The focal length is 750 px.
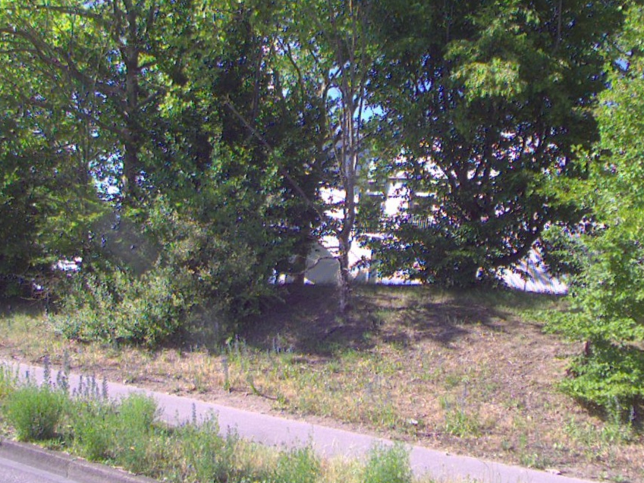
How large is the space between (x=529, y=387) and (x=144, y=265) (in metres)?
7.64

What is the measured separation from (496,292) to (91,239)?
860 centimetres

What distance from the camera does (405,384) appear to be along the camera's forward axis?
11.5 metres

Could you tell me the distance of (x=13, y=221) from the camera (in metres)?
16.7

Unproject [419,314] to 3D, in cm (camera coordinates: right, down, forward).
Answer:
(184, 134, 1426)

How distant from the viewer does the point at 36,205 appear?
1760 cm

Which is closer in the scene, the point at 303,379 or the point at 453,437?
the point at 453,437

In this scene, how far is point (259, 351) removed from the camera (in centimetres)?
1308

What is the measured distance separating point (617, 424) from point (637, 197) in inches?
120

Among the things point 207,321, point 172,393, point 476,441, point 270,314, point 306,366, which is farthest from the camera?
point 270,314

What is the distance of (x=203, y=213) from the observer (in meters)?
14.3

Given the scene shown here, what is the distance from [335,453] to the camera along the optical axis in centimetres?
800

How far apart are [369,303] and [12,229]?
8.30m

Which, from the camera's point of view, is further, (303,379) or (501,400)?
(303,379)

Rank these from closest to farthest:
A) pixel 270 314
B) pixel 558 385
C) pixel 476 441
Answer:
pixel 476 441 < pixel 558 385 < pixel 270 314

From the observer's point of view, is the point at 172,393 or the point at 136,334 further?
the point at 136,334

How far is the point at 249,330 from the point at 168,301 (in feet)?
5.30

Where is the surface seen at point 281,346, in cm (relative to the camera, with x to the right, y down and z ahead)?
(-69, 174, 1267)

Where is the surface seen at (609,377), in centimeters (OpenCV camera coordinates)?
(393, 180, 1027)

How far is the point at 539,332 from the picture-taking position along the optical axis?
12821 millimetres

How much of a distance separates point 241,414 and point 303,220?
7.52 meters

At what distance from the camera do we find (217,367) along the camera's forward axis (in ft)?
37.7

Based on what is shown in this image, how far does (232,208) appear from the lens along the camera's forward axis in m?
14.8
